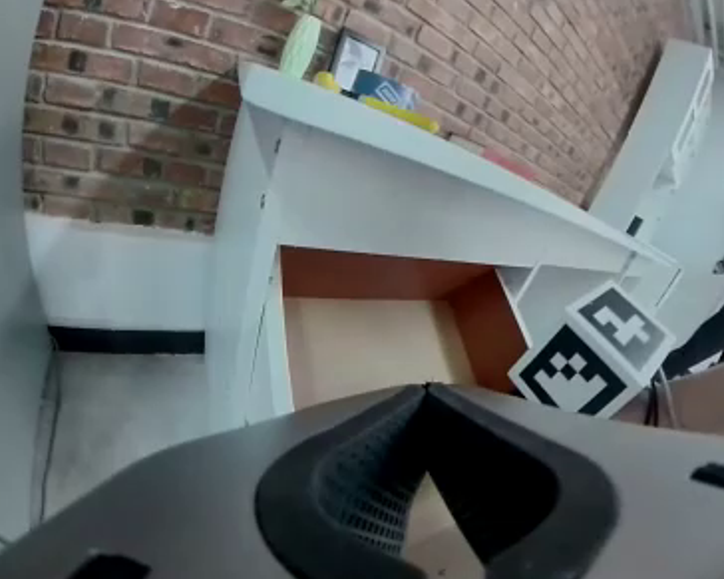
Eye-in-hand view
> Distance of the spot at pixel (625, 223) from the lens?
109.4 centimeters
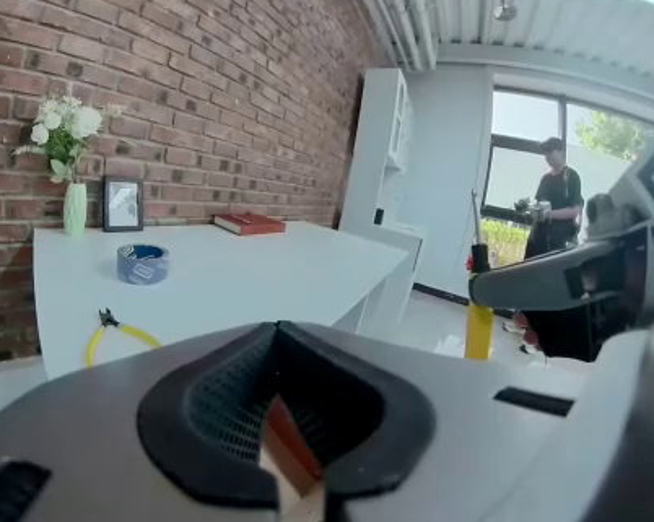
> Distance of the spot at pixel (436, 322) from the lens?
210.9 centimeters
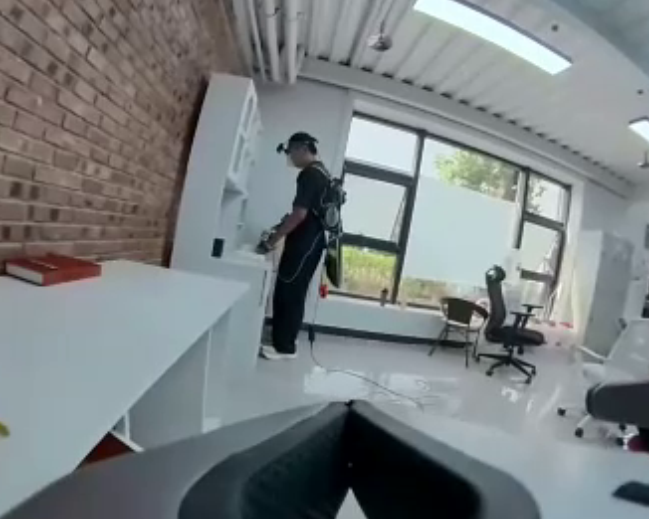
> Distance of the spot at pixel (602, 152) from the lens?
280.9 centimeters
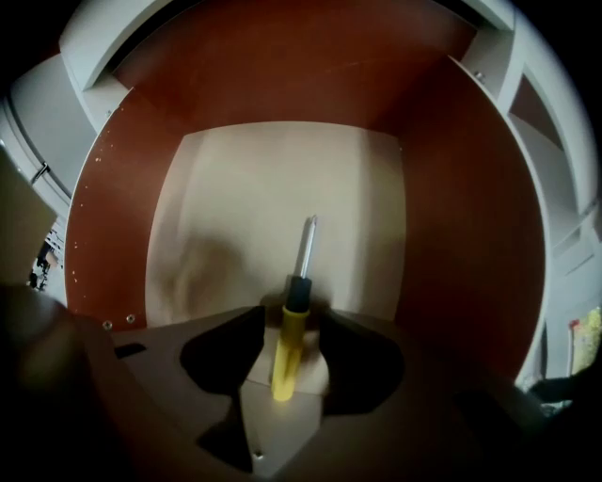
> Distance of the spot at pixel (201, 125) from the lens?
13.3 centimeters
